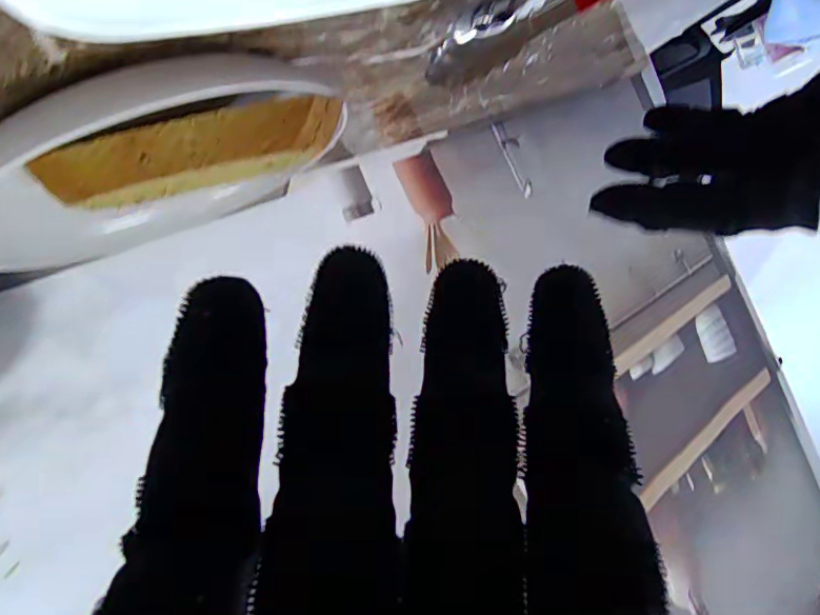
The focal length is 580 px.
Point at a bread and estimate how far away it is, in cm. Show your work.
Position in the image: (212, 147)
Endpoints: (43, 185), (339, 120)
Size in the image = sqrt((339 - 43)^2 + (185 - 120)^2) = 303 px
Actual size ≈ 16.6 cm
Depth = focal length * actual size / size in the image = 580 * 16.6 / 303 = 31.8 cm
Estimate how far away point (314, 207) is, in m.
0.742
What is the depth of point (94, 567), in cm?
56.0
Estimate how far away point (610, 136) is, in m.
0.958
